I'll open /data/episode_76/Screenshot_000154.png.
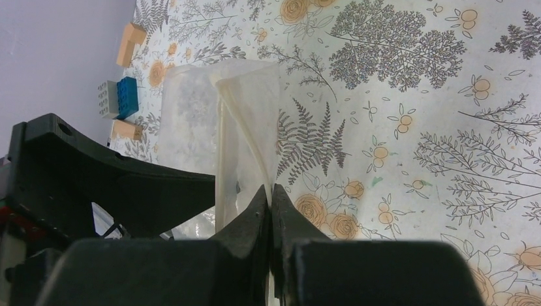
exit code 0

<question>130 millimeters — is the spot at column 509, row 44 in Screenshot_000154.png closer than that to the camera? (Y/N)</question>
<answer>N</answer>
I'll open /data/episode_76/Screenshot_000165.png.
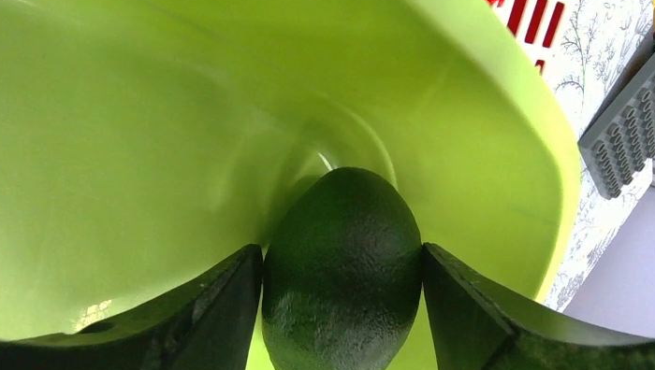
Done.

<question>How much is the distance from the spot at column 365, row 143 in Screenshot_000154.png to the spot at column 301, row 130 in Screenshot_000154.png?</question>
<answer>Close to 74 millimeters.</answer>
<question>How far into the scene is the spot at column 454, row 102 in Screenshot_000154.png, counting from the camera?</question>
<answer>Roughly 232 millimeters from the viewpoint.</answer>
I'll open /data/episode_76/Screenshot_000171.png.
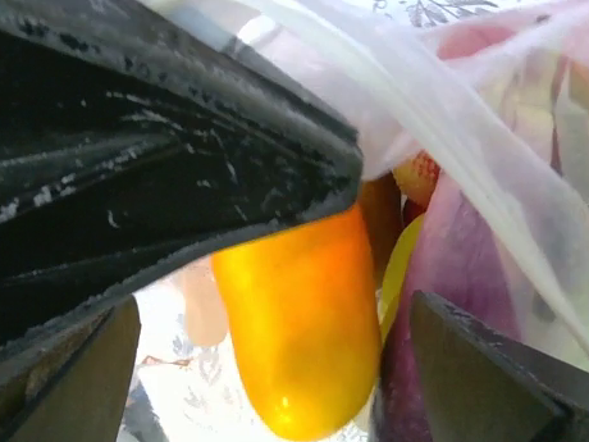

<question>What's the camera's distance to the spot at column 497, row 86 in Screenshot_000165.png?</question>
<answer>Somewhere near 75 millimeters.</answer>
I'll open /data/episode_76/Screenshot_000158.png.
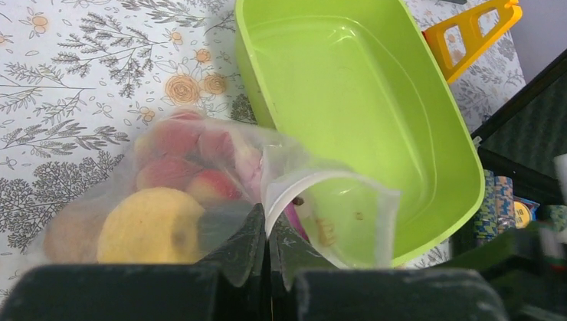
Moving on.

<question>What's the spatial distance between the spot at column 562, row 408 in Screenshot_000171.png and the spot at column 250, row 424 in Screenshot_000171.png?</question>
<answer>It comes to 244 millimeters.</answer>
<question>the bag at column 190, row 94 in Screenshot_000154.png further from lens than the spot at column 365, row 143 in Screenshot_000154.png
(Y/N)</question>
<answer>Y</answer>
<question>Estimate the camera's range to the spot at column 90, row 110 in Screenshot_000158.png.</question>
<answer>331 millimeters or so.</answer>
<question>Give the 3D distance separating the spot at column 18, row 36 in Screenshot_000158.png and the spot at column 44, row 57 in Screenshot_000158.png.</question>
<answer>I get 30 millimeters.</answer>
